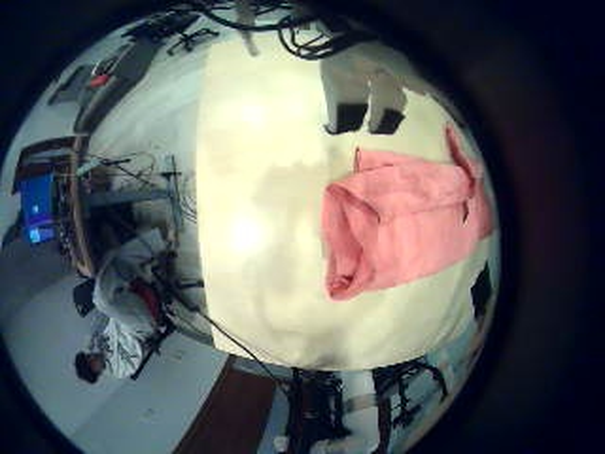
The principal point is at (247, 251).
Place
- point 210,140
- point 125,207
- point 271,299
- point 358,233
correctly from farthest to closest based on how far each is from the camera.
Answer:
point 125,207 > point 271,299 > point 210,140 > point 358,233

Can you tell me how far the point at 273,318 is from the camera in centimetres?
24.9

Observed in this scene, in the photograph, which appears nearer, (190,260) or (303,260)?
(303,260)

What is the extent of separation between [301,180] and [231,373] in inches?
70.34

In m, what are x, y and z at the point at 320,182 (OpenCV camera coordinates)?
(0.094, -0.089, 0.158)

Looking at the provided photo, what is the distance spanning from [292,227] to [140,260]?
3.608 ft

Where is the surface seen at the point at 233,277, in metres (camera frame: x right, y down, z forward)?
(-0.024, 0.045, 0.244)

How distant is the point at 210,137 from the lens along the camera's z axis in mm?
177

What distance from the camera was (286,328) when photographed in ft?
0.813

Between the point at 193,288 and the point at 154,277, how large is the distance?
0.525 metres

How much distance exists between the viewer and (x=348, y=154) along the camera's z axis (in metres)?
0.133

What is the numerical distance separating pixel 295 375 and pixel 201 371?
1381mm

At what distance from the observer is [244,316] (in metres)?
0.269

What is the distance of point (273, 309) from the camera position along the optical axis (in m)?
0.242

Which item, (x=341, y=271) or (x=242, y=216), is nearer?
(x=341, y=271)

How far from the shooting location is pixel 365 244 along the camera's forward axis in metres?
0.129

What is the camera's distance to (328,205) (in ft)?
0.505

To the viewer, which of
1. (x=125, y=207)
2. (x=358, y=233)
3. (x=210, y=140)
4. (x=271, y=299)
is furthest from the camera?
(x=125, y=207)

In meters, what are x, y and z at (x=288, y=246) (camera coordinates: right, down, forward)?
(0.059, -0.007, 0.198)

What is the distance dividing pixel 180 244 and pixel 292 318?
1262mm

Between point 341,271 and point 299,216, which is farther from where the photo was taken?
point 299,216

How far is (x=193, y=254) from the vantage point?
1.247 metres

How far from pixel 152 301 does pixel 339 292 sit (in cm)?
106.1
